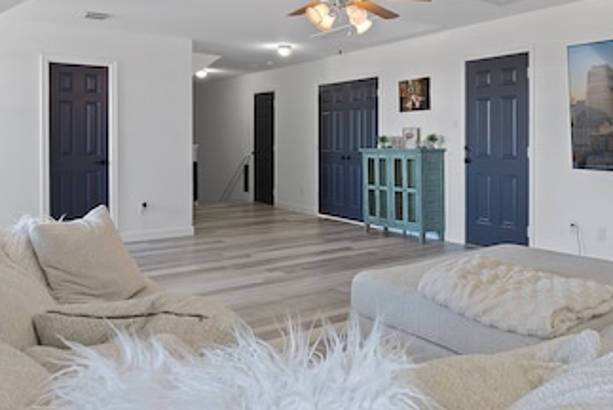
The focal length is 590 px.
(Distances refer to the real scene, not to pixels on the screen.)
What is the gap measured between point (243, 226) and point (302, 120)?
6.97ft

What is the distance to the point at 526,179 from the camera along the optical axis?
5.38m

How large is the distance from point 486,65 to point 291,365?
5555 mm

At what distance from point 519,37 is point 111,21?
4010 millimetres

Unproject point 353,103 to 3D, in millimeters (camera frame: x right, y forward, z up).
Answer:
(655, 7859, 1358)

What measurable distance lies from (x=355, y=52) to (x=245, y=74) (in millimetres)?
3310

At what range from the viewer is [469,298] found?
231 centimetres

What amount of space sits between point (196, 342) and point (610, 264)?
7.02 ft

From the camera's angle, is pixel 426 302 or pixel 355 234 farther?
pixel 355 234

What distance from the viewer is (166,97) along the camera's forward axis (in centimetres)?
719

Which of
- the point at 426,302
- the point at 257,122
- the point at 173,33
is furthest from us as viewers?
the point at 257,122

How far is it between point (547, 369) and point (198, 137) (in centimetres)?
1170

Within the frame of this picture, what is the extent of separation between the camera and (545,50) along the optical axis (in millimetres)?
5061

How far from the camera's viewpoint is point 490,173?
5.83 metres

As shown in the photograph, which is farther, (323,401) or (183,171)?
(183,171)

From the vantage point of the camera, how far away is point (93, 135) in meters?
6.90

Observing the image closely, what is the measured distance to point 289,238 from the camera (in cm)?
687

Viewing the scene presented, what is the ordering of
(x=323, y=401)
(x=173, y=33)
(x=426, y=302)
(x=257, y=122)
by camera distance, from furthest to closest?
(x=257, y=122) > (x=173, y=33) > (x=426, y=302) > (x=323, y=401)

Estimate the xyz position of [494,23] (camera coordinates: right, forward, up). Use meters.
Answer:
(1.87, 5.59, 1.81)

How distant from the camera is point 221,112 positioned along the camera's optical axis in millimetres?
11487

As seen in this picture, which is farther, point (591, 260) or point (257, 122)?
point (257, 122)

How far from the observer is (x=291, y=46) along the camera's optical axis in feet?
24.2

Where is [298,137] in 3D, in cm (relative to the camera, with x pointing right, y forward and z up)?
(-7, 920, 104)
